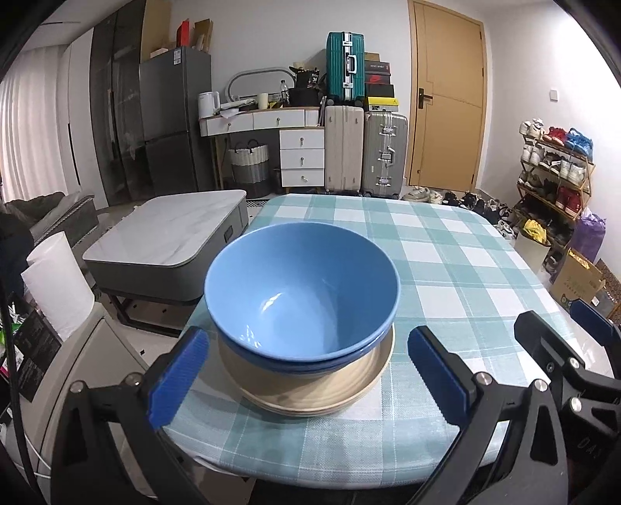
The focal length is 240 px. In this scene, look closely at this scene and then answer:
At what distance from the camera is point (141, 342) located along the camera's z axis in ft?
2.409

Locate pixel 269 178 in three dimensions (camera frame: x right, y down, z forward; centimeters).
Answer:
(-34.0, -68.3, 196.0)

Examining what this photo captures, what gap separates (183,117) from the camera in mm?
1497

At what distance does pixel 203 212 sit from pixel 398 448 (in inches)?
36.52

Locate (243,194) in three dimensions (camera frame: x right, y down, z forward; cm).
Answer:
(-28.7, -27.8, 99.5)

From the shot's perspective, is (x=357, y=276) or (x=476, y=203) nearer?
(x=357, y=276)

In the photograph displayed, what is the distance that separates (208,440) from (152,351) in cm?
74.5

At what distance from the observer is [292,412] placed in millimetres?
188

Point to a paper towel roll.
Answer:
(58, 288)

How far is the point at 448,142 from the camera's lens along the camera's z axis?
197.8 centimetres

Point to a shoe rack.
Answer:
[559, 171]

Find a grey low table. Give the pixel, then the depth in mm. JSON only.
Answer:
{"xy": [167, 241], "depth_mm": 679}

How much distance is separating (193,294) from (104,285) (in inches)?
17.67

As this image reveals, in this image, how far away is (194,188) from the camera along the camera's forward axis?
1.863 meters

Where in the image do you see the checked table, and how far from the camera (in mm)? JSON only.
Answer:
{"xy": [446, 253], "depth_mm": 451}

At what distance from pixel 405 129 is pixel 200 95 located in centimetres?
165.6

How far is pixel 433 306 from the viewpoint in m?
0.330

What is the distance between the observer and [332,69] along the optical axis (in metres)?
1.369

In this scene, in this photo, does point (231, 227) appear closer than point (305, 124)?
Yes

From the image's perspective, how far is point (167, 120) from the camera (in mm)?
1494

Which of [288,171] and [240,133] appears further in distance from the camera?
[240,133]
